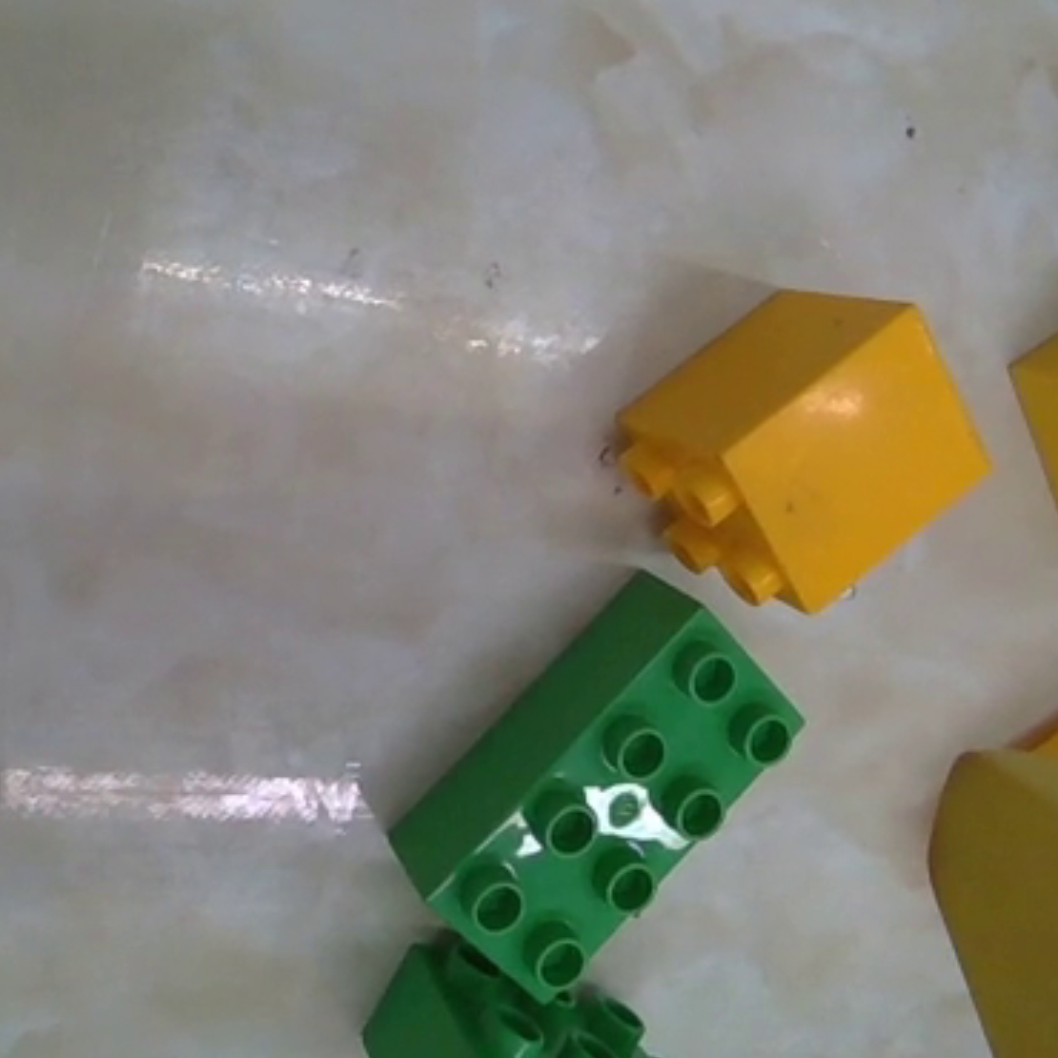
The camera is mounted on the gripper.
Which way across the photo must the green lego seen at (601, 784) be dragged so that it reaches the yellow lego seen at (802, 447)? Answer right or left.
right
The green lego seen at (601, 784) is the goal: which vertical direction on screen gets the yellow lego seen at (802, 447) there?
down
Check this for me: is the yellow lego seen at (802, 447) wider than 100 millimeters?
no
